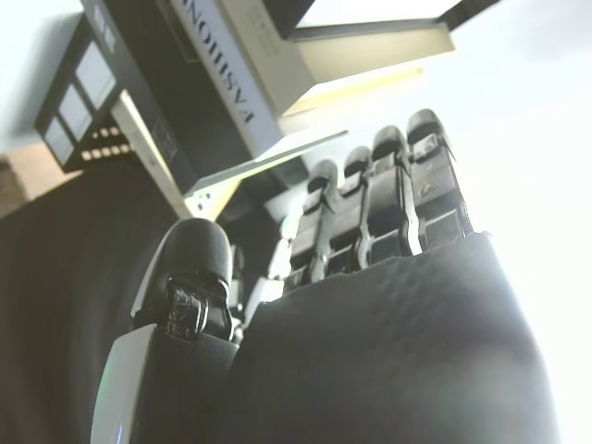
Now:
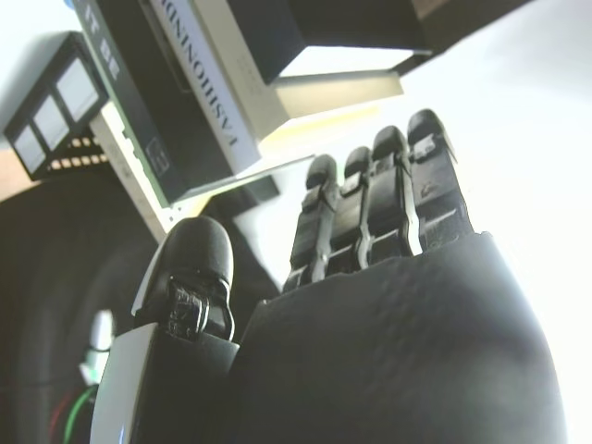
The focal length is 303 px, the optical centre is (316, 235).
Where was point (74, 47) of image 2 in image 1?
[88, 30]
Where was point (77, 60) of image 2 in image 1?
[92, 43]
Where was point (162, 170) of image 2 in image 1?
[170, 156]
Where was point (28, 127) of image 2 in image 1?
[55, 118]
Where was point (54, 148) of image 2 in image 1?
[80, 139]
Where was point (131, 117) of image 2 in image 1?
[135, 97]
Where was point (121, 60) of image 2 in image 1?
[116, 29]
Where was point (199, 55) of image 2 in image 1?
[204, 15]
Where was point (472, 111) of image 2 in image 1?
[536, 68]
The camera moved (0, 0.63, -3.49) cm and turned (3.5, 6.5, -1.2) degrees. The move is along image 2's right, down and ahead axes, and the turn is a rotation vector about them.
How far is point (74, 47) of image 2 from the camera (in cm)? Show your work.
Match in image 1: (88, 30)
Lens distortion: small
With the camera's turn undone = (88, 30) rotated by (-3.5, -6.5, 1.2) degrees = (45, 33)
Disparity in x = 45 - 74 = -29 px
Pixels from centre = 45 - 316 = -271 px
Depth = (focal length * move right - pixels from centre * move ahead) / disparity = (303 * 0 - (-271) * (-3.49)) / (-29) = (0 - 945.79) / (-29) = -945.79 / (-29) = 32.6 cm
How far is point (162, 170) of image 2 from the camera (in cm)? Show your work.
Match in image 1: (170, 156)
Lens distortion: small
With the camera's turn undone = (170, 156) rotated by (-3.5, -6.5, 1.2) degrees = (129, 168)
Disparity in x = 129 - 162 = -33 px
Pixels from centre = 129 - 316 = -187 px
Depth = (focal length * move right - pixels from centre * move ahead) / disparity = (303 * 0 - (-187) * (-3.49)) / (-33) = (0 - 652.63) / (-33) = -652.63 / (-33) = 19.8 cm
